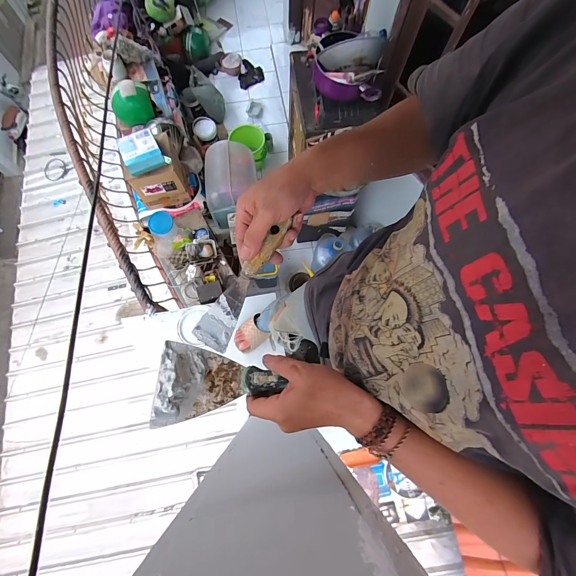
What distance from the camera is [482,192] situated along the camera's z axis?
0.688 feet

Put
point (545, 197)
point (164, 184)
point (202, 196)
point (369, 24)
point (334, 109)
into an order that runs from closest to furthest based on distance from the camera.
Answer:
point (545, 197) → point (334, 109) → point (369, 24) → point (164, 184) → point (202, 196)

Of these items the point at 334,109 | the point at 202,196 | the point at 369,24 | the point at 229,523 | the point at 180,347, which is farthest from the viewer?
the point at 202,196

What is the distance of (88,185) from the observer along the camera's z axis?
1.446m

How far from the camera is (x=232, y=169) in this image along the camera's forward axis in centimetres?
196.1

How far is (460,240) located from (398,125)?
0.676 ft

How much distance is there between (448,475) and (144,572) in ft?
0.860

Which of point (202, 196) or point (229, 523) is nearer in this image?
point (229, 523)

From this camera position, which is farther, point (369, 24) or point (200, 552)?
point (369, 24)

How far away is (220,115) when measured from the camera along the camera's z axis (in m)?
2.456

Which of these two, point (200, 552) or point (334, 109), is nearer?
point (200, 552)

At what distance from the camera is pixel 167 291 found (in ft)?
6.507

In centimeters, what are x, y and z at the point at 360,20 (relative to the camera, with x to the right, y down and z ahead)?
(29.8, -109.7, 127.0)

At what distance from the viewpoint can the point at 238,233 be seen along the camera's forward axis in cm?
35.7

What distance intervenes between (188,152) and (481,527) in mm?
2295

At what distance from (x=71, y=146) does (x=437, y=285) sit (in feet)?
6.081

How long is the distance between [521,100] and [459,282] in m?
0.120

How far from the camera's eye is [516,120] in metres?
0.194

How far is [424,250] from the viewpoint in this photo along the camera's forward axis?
252mm

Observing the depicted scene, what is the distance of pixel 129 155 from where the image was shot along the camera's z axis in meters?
1.649

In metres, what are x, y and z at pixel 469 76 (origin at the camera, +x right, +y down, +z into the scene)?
(0.163, -0.190, 0.278)

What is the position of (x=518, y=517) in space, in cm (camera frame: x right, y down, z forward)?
(19.3, 19.3, 25.9)

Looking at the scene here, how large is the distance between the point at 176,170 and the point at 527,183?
6.412ft
